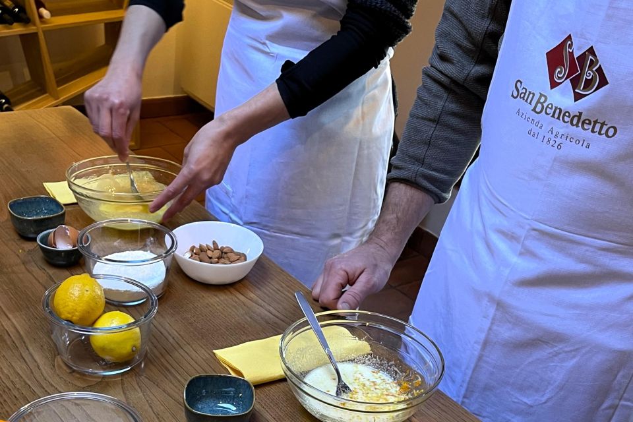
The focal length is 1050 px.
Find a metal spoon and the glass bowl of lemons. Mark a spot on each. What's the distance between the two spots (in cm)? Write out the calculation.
Metal spoon: at (321, 340), depth ≈ 133.6 cm
Glass bowl of lemons: at (100, 322), depth ≈ 130.4 cm
Offset across the image ≈ 27.7 cm
Depth offset = 133.6 - 130.4 = 3.2 cm
Distance = sqrt(offset across the image^2 + depth offset^2) = sqrt(27.7^2 + 3.2^2) = 27.9 cm
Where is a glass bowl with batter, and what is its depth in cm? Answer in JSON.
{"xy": [116, 188], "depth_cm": 168.8}
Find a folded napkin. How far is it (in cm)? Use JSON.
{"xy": [300, 348], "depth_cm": 134.1}
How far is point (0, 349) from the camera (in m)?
1.302
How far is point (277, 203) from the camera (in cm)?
189.1
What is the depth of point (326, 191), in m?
1.900
